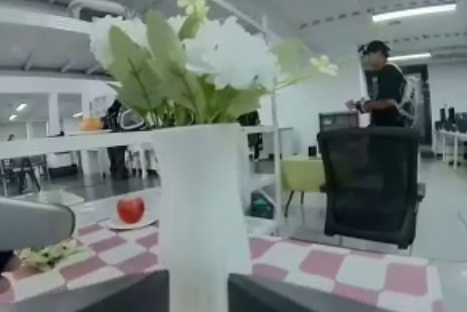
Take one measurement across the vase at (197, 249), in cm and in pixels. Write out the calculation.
Physical size ≈ 7.5 cm
Endpoints: (158, 253), (248, 246)
Size in pixels = √((248 − 158)² + (253 − 246)²) = 90 px
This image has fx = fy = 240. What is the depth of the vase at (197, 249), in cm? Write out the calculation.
Distance = focal length × physical size ÷ size in pixels = 240 × 7.5 ÷ 90 = 20.0 cm
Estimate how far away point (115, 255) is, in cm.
47.4
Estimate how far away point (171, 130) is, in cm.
17.2
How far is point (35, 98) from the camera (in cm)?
553.4
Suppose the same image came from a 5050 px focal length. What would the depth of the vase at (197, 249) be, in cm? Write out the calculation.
Distance = focal length × physical size ÷ size in pixels = 5050 × 7.5 ÷ 90 = 420.8 cm
